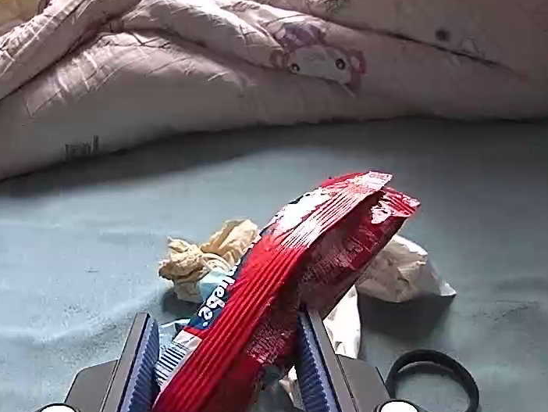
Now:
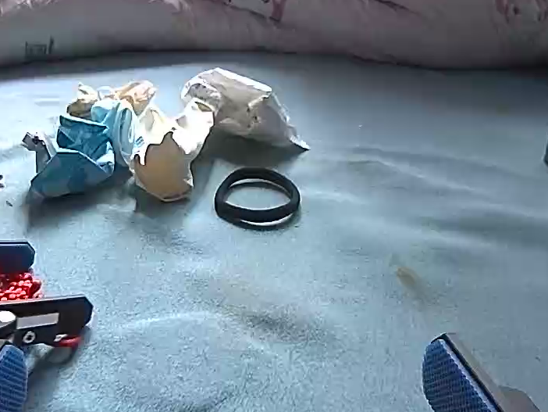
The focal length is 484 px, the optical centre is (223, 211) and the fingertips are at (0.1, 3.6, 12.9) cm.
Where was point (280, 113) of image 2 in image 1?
[432, 271]
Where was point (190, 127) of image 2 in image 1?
[340, 319]
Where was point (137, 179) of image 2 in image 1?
[288, 391]
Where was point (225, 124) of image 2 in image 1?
[368, 288]
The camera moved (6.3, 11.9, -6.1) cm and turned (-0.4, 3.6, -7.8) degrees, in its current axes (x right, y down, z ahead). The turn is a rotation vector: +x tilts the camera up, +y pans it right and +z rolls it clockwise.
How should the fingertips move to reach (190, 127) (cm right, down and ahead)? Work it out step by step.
In image 1: (340, 319)
Lens distortion: small
Corrected for the turn = (340, 319) rotated by (0.4, -3.6, 7.8) degrees = (293, 327)
Disparity in y = 327 - 127 = 200 px
Pixels from centre = 327 - 211 = 116 px
Depth = (focal length × move down - pixels from centre × move ahead) / disparity = (484 × 11.9 - 116 × (-6.1)) / 200 = (5759.6 - (-707.6)) / 200 = 6467.2 / 200 = 32.3 cm
Right of the camera = (x - centre x) × depth / focal length = (190 - 223) × 32.3 / 484 = -2.2 cm
Down from the camera = (y - centre y) × depth / focal length = (127 - 211) × 32.3 / 484 = -5.6 cm
Offset = (right, down, depth) - fingertips = (-2.2, -5.6, 32.3) - (0.1, 3.6, 12.9) = (-2.3, -9.2, 19.4) cm
If I closed now, would that point be between the fingertips? no
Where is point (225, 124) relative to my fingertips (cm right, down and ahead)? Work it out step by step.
In image 1: (368, 288)
Lens distortion: small
Corrected for the turn = (368, 288) rotated by (0.4, -3.6, 7.8) degrees = (324, 300)
Disparity in y = 300 - 124 = 176 px
Pixels from centre = 300 - 211 = 89 px
Depth = (focal length × move down - pixels from centre × move ahead) / disparity = (484 × 11.9 - 89 × (-6.1)) / 176 = (5759.6 - (-542.9)) / 176 = 6302.5 / 176 = 35.8 cm
Right of the camera = (x - centre x) × depth / focal length = (225 - 223) × 35.8 / 484 = 0.1 cm
Down from the camera = (y - centre y) × depth / focal length = (124 - 211) × 35.8 / 484 = -6.4 cm
Offset = (right, down, depth) - fingertips = (0.1, -6.4, 35.8) - (0.1, 3.6, 12.9) = (0.0, -10.0, 22.9) cm
If I closed now, would that point be between the fingertips? no
